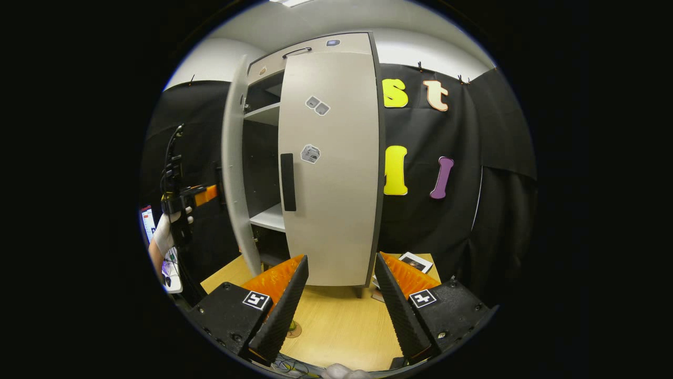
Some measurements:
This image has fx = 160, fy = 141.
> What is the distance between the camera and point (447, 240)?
Approximately 34.9 inches.
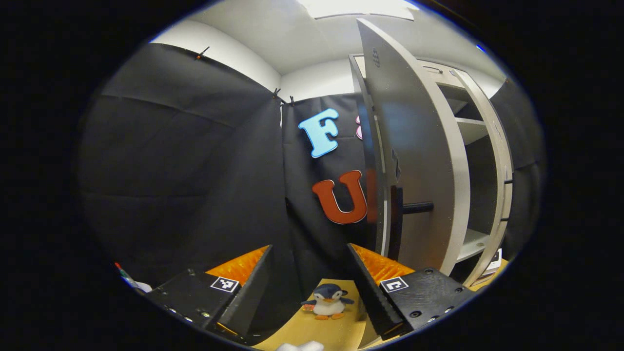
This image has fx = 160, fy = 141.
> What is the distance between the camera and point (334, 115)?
Approximately 36.7 inches.
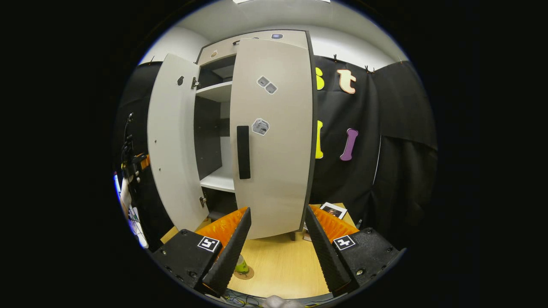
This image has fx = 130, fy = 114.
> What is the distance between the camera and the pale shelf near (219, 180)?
Approximately 21.4 inches.
